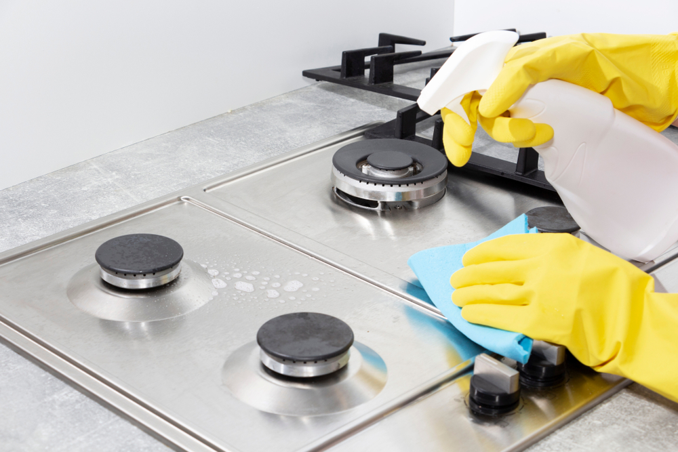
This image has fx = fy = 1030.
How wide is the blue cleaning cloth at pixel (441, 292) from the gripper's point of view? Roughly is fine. about 13 cm
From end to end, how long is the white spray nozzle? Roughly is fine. about 11 cm
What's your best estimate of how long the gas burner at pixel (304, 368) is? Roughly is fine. about 13 cm
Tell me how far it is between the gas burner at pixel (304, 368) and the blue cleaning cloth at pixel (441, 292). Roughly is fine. about 16 cm
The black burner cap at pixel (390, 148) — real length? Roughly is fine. about 13 cm
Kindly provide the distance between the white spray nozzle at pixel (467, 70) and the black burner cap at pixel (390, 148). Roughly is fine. about 24 cm
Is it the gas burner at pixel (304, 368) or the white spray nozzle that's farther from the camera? the white spray nozzle
